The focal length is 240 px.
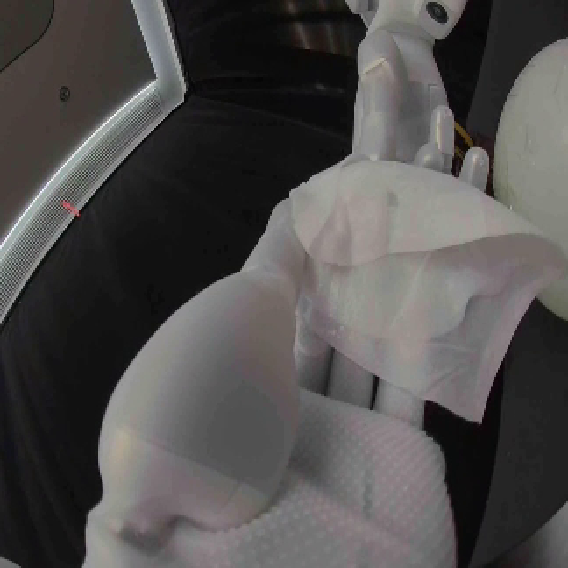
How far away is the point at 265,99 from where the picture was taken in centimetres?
109.8

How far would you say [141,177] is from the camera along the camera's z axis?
99.9 centimetres

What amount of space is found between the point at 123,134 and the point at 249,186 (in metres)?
0.839

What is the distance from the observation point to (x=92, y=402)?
597 mm

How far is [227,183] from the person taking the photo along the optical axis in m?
0.919

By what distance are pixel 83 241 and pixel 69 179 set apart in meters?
0.291

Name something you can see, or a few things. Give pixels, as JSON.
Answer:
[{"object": "mask", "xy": [409, 293]}]

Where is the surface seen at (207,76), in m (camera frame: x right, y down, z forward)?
(-0.426, -1.018, 1.181)

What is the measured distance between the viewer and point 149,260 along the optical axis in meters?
0.801

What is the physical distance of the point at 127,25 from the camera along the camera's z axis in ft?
2.588

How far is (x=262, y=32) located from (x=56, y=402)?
158.7 cm

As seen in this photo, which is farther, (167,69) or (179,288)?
(167,69)

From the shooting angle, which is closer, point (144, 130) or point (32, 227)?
point (32, 227)

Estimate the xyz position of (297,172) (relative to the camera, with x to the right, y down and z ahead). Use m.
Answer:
(0.059, -0.349, 0.903)

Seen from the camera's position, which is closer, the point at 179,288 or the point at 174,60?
the point at 179,288

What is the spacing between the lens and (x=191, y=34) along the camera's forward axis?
102.0 cm

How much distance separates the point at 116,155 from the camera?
3.362 feet

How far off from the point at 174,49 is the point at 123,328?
134.9cm
